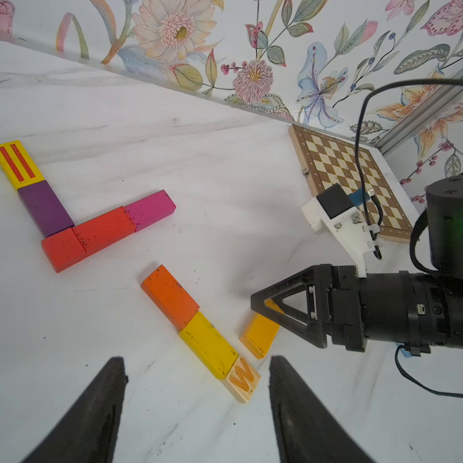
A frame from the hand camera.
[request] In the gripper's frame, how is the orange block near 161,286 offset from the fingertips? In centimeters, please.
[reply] The gripper should go 3.8 centimetres left, 8.6 centimetres down and 15.1 centimetres forward.
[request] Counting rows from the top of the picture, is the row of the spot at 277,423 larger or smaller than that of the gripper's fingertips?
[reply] The row number is larger for the spot at 277,423.
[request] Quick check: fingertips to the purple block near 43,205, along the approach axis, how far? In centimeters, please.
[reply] The purple block near 43,205 is 18.2 centimetres ahead.
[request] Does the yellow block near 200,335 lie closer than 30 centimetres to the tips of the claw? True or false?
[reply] True
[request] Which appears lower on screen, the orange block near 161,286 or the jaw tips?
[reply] In the photo, the jaw tips appear lower than the orange block near 161,286.
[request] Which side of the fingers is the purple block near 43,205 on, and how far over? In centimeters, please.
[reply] 15.7 centimetres left, approximately.
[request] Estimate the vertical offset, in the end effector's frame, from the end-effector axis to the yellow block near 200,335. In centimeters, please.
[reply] It's 12.1 centimetres down.
